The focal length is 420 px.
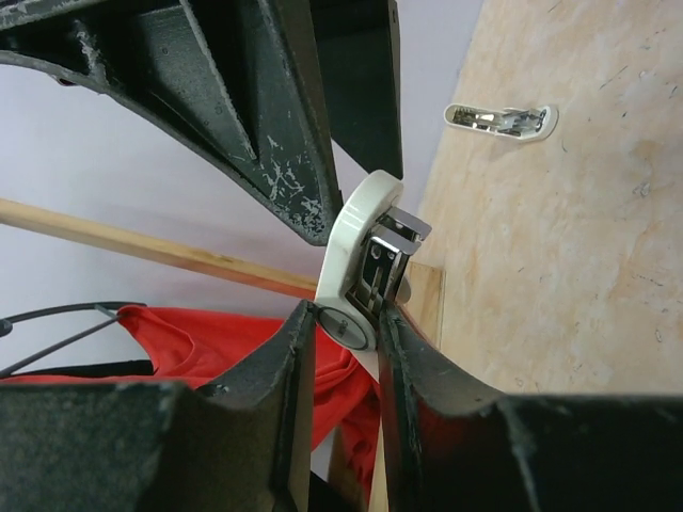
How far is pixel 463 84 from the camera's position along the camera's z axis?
24.03 inches

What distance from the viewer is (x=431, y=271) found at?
19.37 inches

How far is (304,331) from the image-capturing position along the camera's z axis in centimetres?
11.2

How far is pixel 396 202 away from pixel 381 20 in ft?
0.308

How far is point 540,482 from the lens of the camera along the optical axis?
30mm

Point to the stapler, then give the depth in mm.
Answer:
(358,225), 119 mm

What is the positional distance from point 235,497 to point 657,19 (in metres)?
0.349

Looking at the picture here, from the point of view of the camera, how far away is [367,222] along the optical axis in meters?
0.119

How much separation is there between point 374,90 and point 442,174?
434 millimetres

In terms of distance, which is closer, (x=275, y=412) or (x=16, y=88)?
(x=275, y=412)

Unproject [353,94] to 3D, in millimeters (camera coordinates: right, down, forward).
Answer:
(3, -74, 189)

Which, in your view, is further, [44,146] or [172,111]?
[44,146]

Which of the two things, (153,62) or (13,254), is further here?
(13,254)

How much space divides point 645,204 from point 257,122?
229 millimetres

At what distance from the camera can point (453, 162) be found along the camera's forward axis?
572 millimetres

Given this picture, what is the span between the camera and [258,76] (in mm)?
111

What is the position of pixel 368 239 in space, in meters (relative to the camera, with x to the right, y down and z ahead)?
(0.007, -0.005, 0.125)

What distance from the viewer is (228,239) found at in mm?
655
